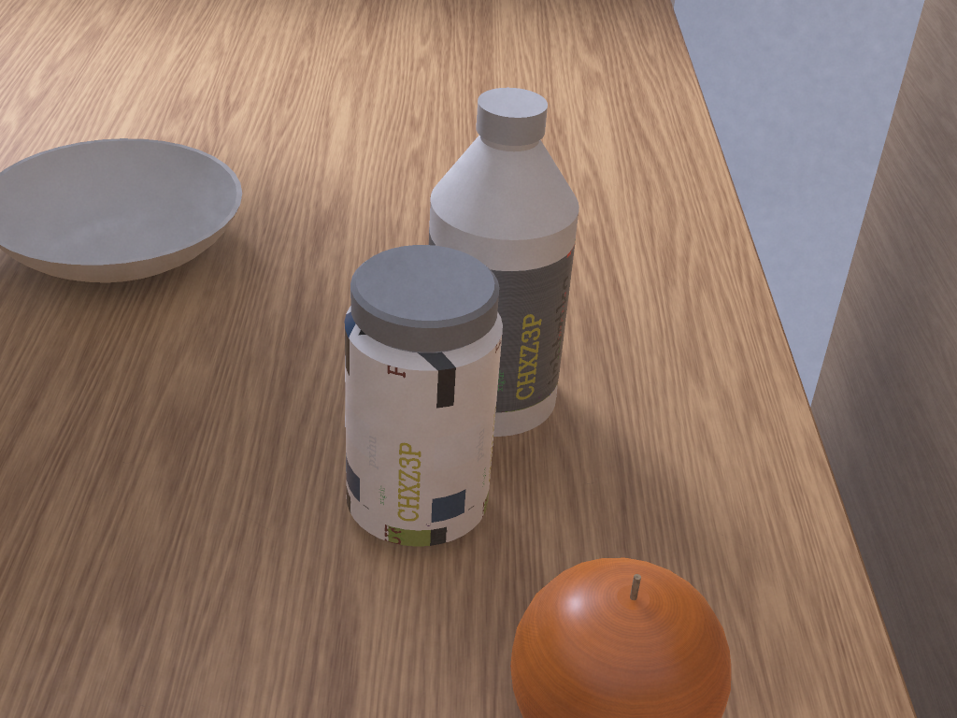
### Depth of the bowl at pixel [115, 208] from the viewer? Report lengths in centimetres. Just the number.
73.2

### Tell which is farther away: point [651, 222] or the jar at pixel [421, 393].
point [651, 222]

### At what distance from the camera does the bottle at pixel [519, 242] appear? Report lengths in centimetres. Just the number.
52.4

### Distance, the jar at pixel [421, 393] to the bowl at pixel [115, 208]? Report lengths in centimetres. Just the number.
34.5

